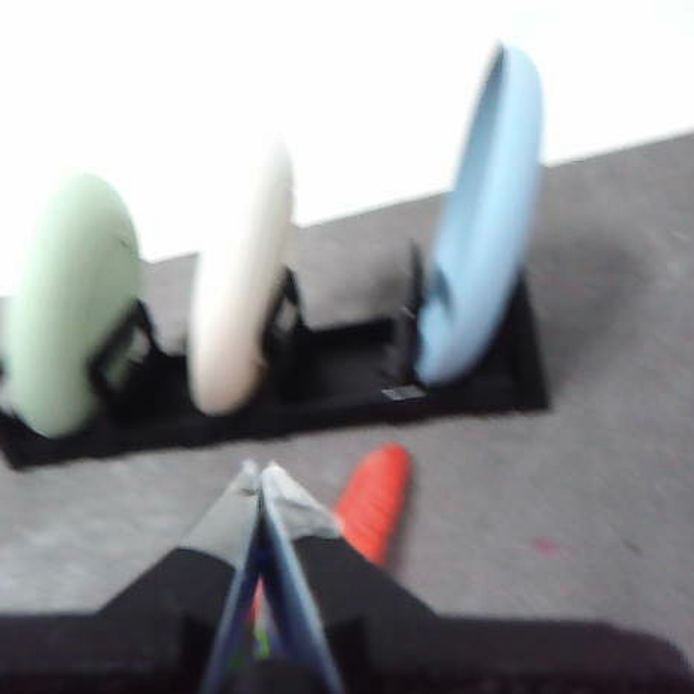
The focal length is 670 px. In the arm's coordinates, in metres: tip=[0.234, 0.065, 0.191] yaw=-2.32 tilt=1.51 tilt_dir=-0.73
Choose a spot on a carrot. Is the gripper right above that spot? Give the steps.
Carrot: at (377, 499)
Spot straight below the gripper: below the image
Gap right in the image ≈ 0.023 m
Gap up in the image ≈ 0.177 m
Image right, in the arm's axes = (cos(yaw), sin(yaw)) = (cos(-2.32), sin(-2.32)) = (-0.681, -0.732)
Image up, in the arm's axes = (-sin(yaw), cos(yaw)) = (0.732, -0.681)
Move = gap right × image right + gap up × image up = 0.023 × (-0.681, -0.732) + 0.177 × (0.732, -0.681) = (0.114, -0.137) m
Goal = tip + move = (0.234, 0.065) + (0.114, -0.137) = (0.348, -0.072) m
Distance to move = √(0.114² + (-0.137)²) = 0.178 m
Lined up (within 0.02 m)? 0.178 ≥ 0.02, so no
